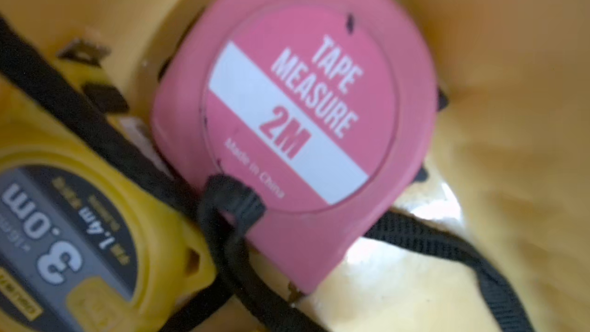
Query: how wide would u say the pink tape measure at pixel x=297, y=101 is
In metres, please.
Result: ~0.055 m
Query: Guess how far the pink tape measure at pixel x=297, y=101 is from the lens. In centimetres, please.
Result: ~6.6 cm
